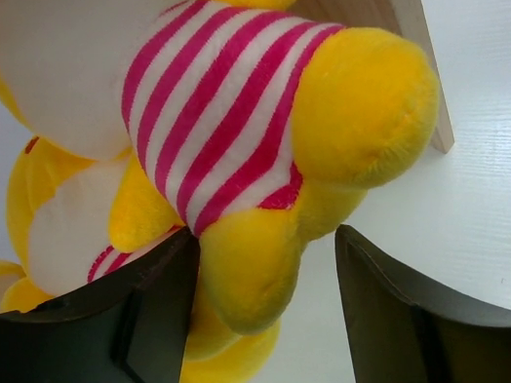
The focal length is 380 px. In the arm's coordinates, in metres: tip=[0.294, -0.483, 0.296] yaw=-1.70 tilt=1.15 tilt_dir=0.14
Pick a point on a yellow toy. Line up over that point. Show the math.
Yellow toy: pixel (263, 115)
Spot straight below the gripper: (265, 235)
Error right in the image ~ 0.029 m
Error up in the image ~ 0.027 m
Image right, in the arm's axes = (cos(yaw), sin(yaw)) = (cos(-1.70), sin(-1.70)) = (-0.129, -0.992)
Image up, in the arm's axes = (-sin(yaw), cos(yaw)) = (0.992, -0.129)
Move = error right * image right + error up * image up = 0.029 * (-0.129, -0.992) + 0.027 * (0.992, -0.129) = (0.023, -0.032) m
Target = tip + move = (0.294, -0.483) + (0.023, -0.032) = (0.317, -0.515) m
Distance to move = sqrt(0.023**2 + (-0.032)**2) = 0.039 m
Already lined up (within 0.02 m)? 0.039 >= 0.02, so no
